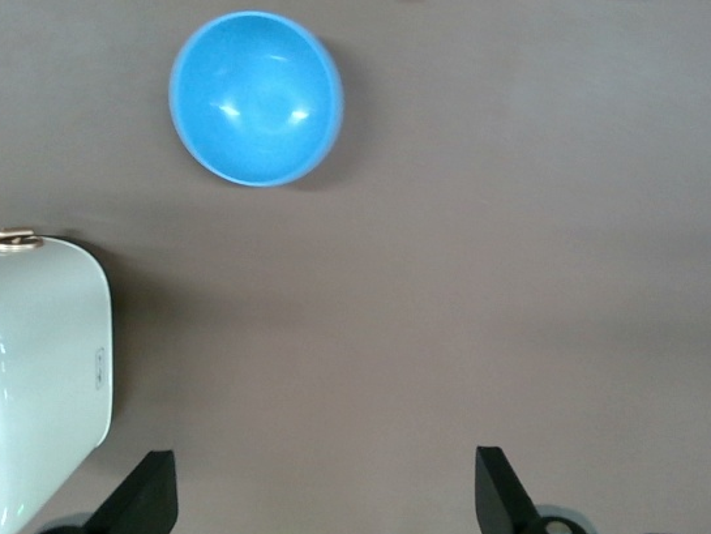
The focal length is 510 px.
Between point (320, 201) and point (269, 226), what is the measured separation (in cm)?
5.5

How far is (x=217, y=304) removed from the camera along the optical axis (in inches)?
20.06

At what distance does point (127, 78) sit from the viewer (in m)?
0.454

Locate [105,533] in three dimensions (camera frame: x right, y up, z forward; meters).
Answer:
(-0.056, -0.060, 0.113)

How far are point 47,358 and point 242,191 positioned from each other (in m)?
0.215

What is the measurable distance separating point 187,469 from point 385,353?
0.854ft

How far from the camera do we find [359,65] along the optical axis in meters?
0.450

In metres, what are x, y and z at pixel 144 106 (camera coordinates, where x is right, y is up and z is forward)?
(-0.193, 0.146, 0.460)

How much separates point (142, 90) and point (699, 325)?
1.937 ft

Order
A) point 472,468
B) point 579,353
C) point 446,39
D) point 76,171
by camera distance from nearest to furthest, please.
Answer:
point 446,39 → point 76,171 → point 579,353 → point 472,468

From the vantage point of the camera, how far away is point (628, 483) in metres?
0.561

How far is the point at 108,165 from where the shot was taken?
474 millimetres

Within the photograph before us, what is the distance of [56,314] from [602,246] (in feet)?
1.630

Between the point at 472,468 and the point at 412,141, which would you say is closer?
the point at 412,141

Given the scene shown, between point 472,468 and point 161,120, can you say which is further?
point 472,468

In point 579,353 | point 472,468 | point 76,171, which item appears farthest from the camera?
point 472,468

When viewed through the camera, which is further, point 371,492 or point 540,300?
point 371,492

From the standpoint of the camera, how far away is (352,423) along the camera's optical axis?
0.544 meters

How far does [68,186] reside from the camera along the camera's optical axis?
1.571 ft

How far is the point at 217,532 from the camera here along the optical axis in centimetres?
58.4

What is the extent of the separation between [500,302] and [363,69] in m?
0.258

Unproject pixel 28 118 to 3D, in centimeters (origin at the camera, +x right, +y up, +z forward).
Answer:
(-30.0, 13.7, 46.3)

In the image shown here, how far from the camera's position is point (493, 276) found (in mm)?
499
